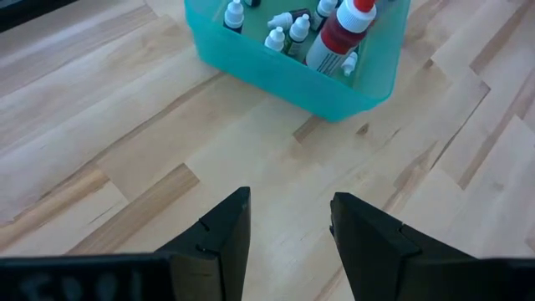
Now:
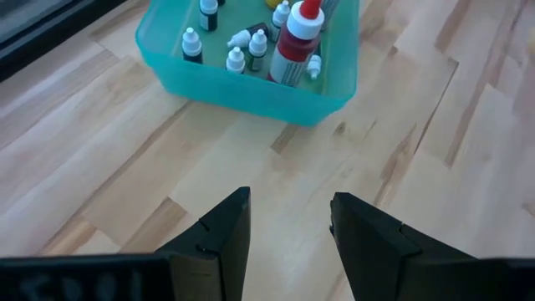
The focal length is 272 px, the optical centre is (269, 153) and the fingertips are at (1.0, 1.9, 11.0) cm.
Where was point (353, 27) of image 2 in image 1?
[399, 28]
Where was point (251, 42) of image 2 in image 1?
[293, 25]
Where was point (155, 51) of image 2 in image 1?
[199, 12]
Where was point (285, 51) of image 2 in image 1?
[328, 40]
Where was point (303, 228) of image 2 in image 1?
[310, 220]
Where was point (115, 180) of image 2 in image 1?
[135, 135]
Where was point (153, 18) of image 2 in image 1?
out of view
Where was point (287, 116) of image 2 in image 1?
[315, 107]
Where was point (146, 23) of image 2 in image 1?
out of view
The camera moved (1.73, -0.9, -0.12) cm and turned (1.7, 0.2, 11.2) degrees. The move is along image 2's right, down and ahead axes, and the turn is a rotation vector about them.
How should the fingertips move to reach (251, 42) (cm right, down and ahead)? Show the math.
Match in image 1: (293, 25)
Lens distortion: small
Without the rotation = (293, 25) rotated by (-1.7, -0.2, -11.2) degrees = (268, 33)
Disparity in x = 268 - 251 = 17 px
Pixels from centre = 268 - 269 = -1 px
Depth = (focal length * move right - pixels from centre * move ahead) / disparity = (272 * 1.73 - (-1) * (-0.12)) / 17 = (470.56 - 0.12) / 17 = 470.44 / 17 = 27.7 cm
Right of the camera = (x - centre x) * depth / focal length = (251 - 269) * 27.7 / 272 = -1.8 cm
Down from the camera = (y - centre y) * depth / focal length = (42 - 153) * 27.7 / 272 = -11.3 cm
Offset = (right, down, depth) - fingertips = (-1.8, -11.3, 27.7) - (1.0, 1.9, 11.0) = (-2.8, -13.2, 16.7) cm
Is that point where the fingertips would close? no
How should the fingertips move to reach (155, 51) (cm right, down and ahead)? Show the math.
Match in image 1: (199, 12)
Lens distortion: small
Without the rotation = (199, 12) rotated by (-1.7, -0.2, -11.2) degrees = (174, 38)
Disparity in x = 174 - 155 = 19 px
Pixels from centre = 174 - 269 = -95 px
Depth = (focal length * move right - pixels from centre * move ahead) / disparity = (272 * 1.73 - (-95) * (-0.12)) / 19 = (470.56 - 11.4) / 19 = 459.16 / 19 = 24.2 cm
Right of the camera = (x - centre x) * depth / focal length = (155 - 269) * 24.2 / 272 = -10.1 cm
Down from the camera = (y - centre y) * depth / focal length = (51 - 153) * 24.2 / 272 = -9.1 cm
Offset = (right, down, depth) - fingertips = (-10.1, -9.1, 24.2) - (1.0, 1.9, 11.0) = (-11.1, -11.0, 13.2) cm
Is that point where the fingertips would close? no
